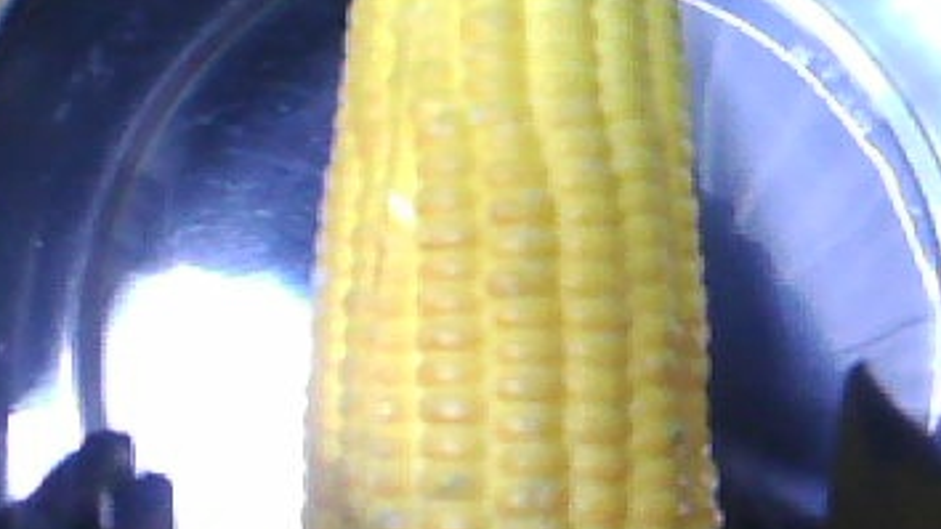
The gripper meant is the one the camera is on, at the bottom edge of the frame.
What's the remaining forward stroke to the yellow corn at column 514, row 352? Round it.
3 centimeters along the approach axis.
